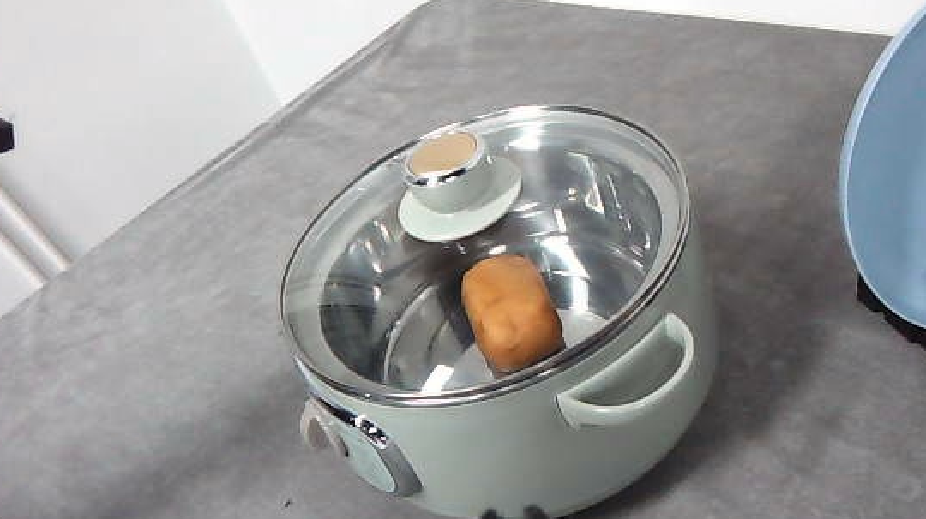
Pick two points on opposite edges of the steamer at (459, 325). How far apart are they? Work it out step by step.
Actual span: about 22.1 cm
Opposite edges: (292, 357), (697, 282)
Span in pixels = sqrt((697 - 292)^2 + (357 - 282)^2) = 412 px
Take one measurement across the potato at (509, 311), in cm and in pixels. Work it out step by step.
Actual span: about 4.9 cm
Opposite edges: (472, 326), (548, 296)
Span in pixels = sqrt((548 - 472)^2 + (326 - 296)^2) = 82 px
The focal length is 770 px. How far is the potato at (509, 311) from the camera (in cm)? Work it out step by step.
Depth = focal length * actual span / span in pixels = 770 * 4.9 / 82 = 46.0 cm
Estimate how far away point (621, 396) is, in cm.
37.4
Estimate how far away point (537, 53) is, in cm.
85.6
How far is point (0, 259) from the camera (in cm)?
137.8
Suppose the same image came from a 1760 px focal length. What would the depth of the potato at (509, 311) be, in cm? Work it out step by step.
Depth = focal length * actual span / span in pixels = 1760 * 4.9 / 82 = 105.2 cm
